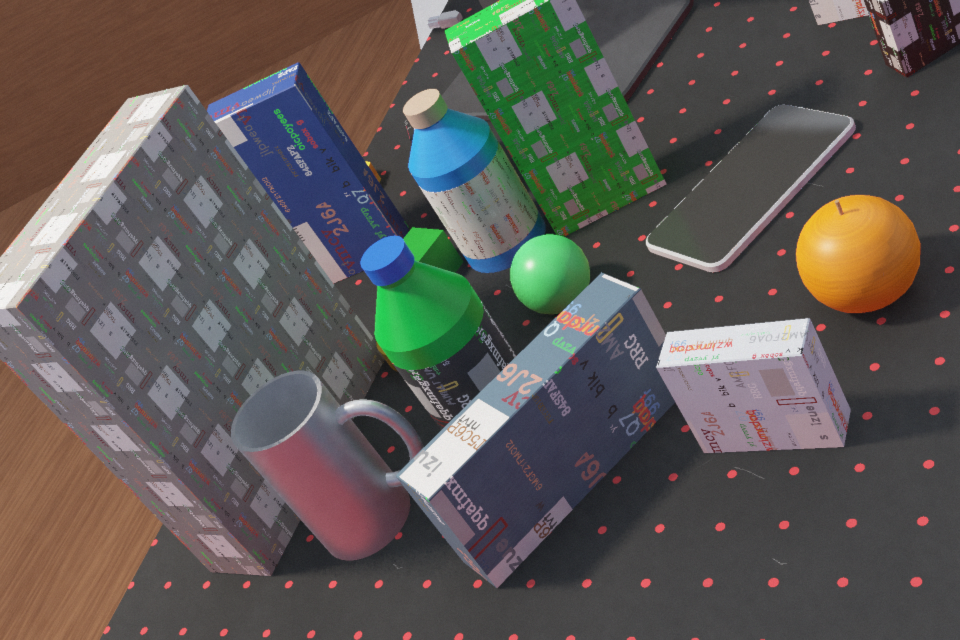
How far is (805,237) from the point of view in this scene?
2.602 feet

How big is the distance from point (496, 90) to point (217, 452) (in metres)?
0.317

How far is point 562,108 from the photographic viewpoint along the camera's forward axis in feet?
3.111

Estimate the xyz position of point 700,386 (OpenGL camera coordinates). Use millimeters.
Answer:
(124, -38, -744)

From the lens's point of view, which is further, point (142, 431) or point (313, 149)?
point (313, 149)

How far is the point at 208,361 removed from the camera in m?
0.858

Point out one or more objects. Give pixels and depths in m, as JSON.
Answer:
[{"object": "bottle", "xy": [470, 183], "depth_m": 0.970}, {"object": "plug", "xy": [445, 20], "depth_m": 1.366}]

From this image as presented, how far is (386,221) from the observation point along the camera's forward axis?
1081 millimetres

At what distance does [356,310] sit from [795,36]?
1.371 feet

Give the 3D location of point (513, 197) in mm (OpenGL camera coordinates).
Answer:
(25, 92, -995)

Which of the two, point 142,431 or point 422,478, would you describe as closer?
point 422,478

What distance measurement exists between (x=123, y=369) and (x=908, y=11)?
1.926 feet

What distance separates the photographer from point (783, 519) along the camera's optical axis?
0.728 metres

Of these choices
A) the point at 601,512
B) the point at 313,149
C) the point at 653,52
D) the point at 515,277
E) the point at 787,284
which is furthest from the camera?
the point at 653,52

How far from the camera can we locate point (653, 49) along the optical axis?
1.131m

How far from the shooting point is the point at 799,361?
0.703 metres

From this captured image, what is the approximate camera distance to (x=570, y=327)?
2.586ft

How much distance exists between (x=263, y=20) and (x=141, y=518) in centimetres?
164.9
